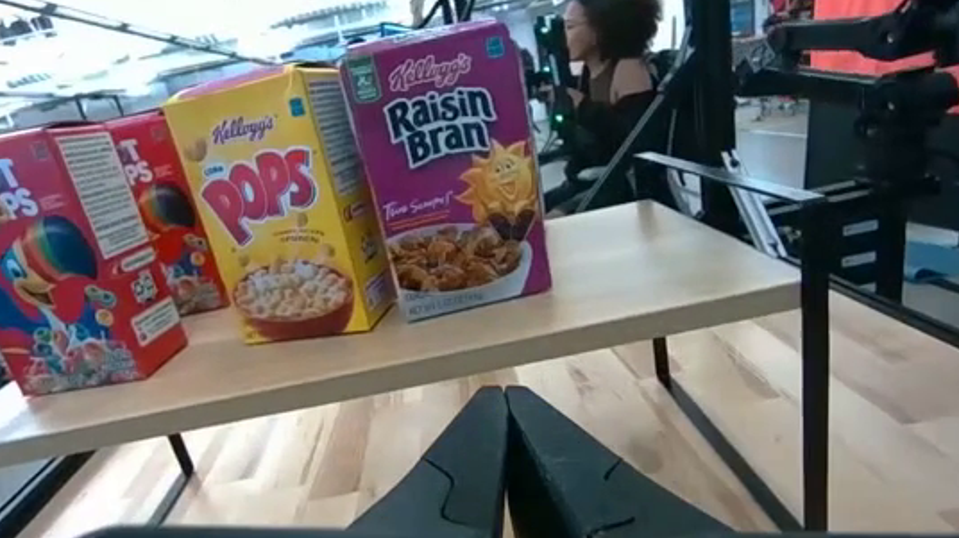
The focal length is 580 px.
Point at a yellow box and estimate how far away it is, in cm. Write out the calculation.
Location: (260, 122)
Edge pixels: (246, 75), (314, 334)
Size in pixels = sqrt((314 - 246)^2 + (334 - 75)^2) = 268 px
Real size: about 12.2 cm
Distance = focal length * real size / size in pixels = 580 * 12.2 / 268 = 26.4 cm
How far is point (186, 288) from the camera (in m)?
0.374
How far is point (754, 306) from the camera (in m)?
0.239
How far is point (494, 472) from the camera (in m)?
0.071
